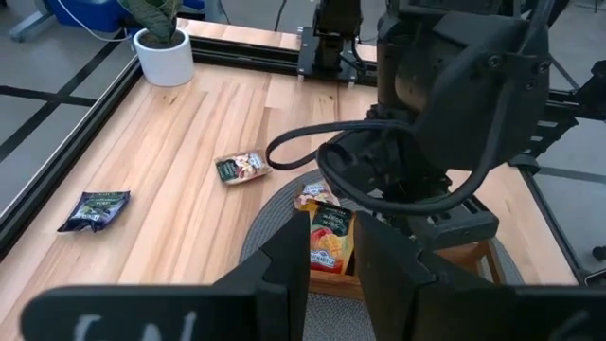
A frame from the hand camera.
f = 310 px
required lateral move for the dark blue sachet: left
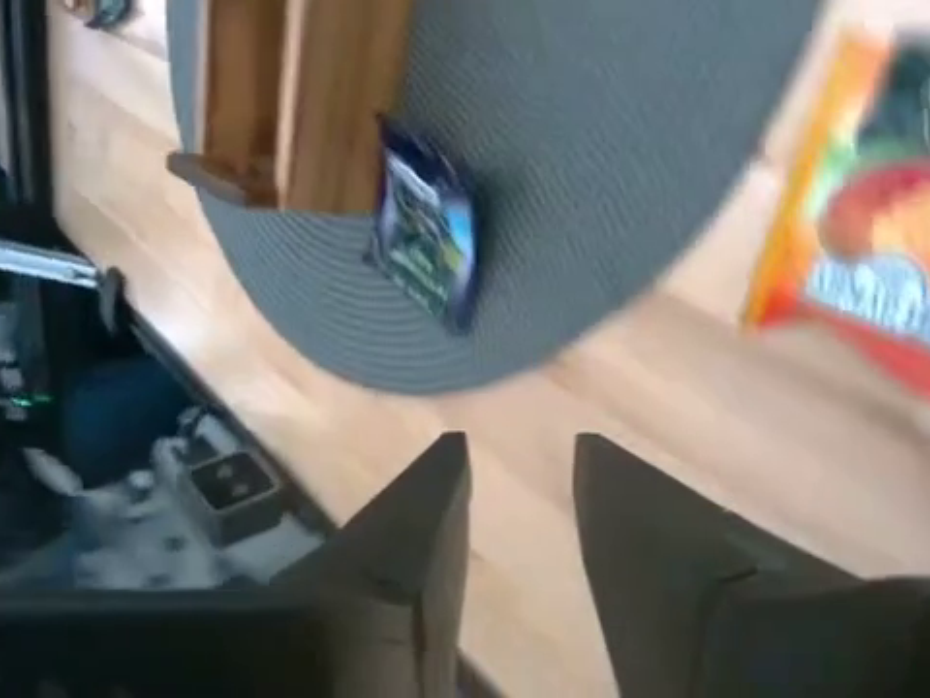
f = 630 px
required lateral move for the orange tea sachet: right
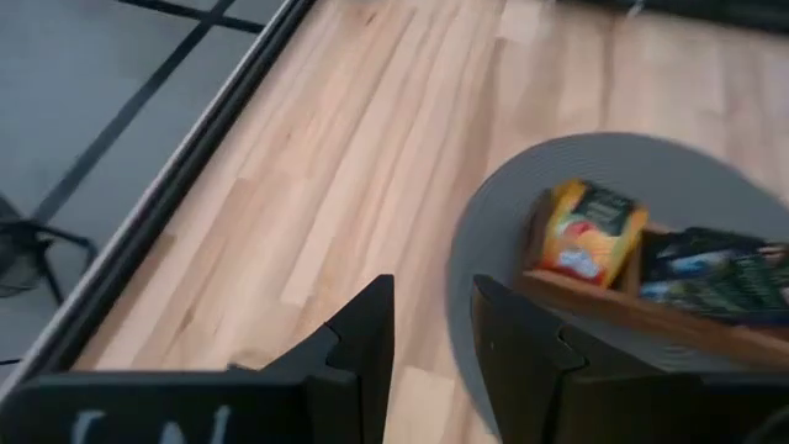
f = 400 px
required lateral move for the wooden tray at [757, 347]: right
